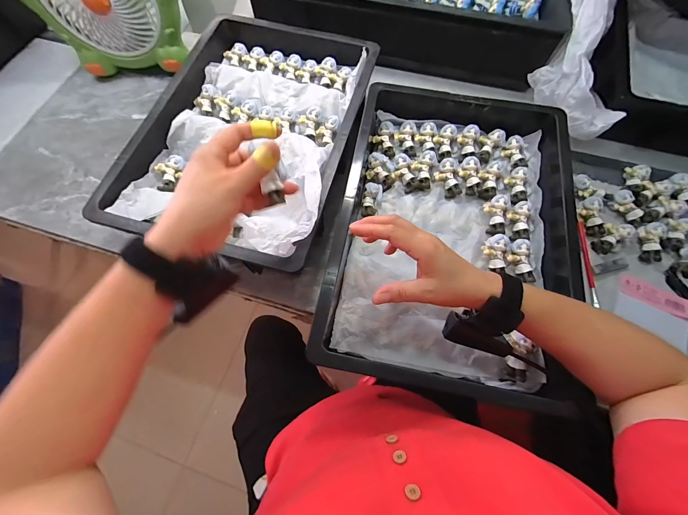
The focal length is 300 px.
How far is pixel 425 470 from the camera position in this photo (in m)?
0.244

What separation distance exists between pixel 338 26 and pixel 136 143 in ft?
1.418

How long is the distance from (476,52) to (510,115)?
5.98 inches

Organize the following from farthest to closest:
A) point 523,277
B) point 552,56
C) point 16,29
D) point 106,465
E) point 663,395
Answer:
point 106,465 → point 16,29 → point 552,56 → point 523,277 → point 663,395

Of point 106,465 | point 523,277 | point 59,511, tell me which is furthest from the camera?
point 106,465

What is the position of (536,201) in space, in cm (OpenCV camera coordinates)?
(29.6, -8.6, 46.0)

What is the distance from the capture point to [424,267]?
29.9 cm

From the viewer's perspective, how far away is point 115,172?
0.432 metres

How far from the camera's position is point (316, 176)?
1.340 ft

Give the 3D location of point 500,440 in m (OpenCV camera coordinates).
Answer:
(0.141, 0.164, 0.268)

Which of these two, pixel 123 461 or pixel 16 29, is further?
pixel 123 461

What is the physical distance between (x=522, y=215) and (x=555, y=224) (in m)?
0.045

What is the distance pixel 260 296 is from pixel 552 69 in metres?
0.630

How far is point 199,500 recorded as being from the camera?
3.519ft

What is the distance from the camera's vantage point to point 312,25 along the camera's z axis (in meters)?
0.603

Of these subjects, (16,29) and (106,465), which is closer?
(16,29)

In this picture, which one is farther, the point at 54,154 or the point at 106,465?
the point at 106,465

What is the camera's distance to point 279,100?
1.782 ft

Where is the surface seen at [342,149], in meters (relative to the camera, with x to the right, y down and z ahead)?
(-0.003, -0.161, 0.444)

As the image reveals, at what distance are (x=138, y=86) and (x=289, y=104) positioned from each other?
0.352 metres

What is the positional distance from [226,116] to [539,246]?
55.3 cm

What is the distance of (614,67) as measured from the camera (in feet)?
1.673

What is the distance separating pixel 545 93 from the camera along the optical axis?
0.532m
